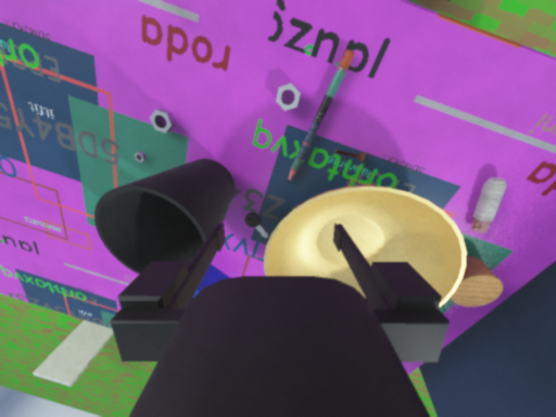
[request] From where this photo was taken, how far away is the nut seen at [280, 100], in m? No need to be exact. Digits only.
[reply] 0.20
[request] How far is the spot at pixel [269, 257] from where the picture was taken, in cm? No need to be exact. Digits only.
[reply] 24
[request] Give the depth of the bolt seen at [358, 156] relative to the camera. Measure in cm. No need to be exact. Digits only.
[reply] 22
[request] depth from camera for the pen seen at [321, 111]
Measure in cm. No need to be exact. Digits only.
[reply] 20
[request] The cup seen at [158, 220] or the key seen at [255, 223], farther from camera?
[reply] key
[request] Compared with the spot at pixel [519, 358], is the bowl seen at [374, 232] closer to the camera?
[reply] yes
